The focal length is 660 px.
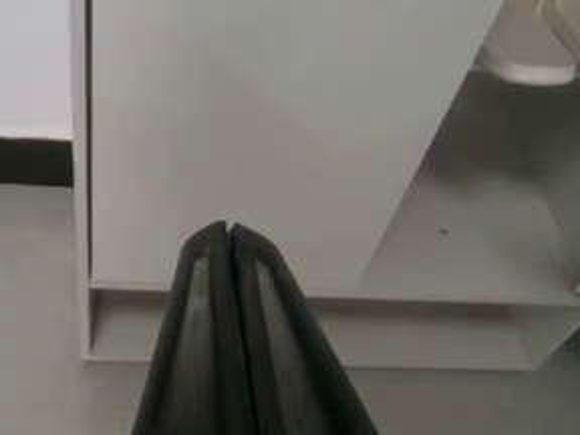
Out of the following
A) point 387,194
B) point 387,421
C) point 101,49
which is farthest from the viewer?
point 387,421

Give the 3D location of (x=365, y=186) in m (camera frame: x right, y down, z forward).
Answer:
(0.052, -0.022, 0.501)

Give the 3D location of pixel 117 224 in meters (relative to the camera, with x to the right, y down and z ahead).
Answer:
(-0.131, 0.005, 0.481)

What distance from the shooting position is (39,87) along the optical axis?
26.54 inches

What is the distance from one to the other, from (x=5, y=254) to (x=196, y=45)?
407 mm

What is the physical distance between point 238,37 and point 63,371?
1.267ft

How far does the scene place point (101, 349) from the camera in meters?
0.61

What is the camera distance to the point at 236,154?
0.46 meters

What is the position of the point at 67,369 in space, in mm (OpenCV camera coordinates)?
(-221, 150, 612)

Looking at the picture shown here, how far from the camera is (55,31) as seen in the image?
629 mm

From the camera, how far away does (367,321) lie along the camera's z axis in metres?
0.71

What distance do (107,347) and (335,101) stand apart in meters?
0.33

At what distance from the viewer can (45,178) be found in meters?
0.74

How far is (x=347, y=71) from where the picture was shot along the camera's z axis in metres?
0.43

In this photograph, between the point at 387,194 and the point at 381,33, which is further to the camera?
the point at 387,194

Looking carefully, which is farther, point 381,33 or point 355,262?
point 355,262

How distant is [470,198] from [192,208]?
1.093 ft

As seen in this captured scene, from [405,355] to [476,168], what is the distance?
209 millimetres

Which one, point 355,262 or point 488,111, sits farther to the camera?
point 488,111

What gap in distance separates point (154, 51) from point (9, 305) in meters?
0.38

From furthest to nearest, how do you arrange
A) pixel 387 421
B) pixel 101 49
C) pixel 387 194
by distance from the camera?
pixel 387 421, pixel 387 194, pixel 101 49

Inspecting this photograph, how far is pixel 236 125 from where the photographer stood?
0.44 metres

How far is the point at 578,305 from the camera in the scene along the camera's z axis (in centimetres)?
64.9
